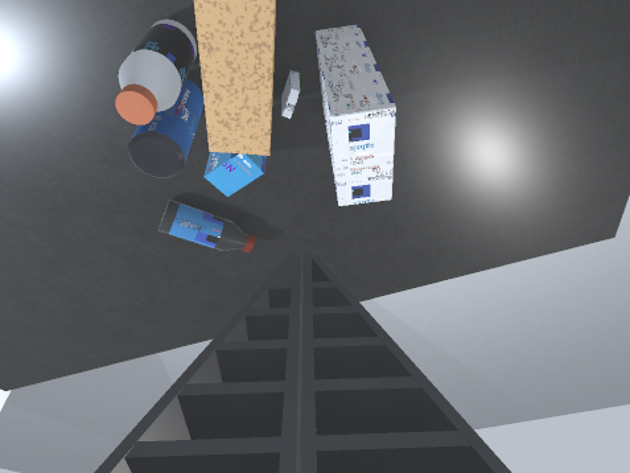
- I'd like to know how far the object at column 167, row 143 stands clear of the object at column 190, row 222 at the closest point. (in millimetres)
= 133
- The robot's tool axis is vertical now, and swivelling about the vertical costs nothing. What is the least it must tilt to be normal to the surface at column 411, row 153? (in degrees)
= 0
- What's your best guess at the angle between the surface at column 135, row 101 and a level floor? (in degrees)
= 1
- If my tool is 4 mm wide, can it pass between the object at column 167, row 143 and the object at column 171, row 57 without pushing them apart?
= yes
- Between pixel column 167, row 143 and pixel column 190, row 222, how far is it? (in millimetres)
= 216
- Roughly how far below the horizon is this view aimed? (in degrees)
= 44
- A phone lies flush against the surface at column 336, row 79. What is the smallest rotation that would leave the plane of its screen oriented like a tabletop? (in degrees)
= 90
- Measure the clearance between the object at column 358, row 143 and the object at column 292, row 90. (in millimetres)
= 24
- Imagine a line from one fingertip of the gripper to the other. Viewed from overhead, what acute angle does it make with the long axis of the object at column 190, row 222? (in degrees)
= 31
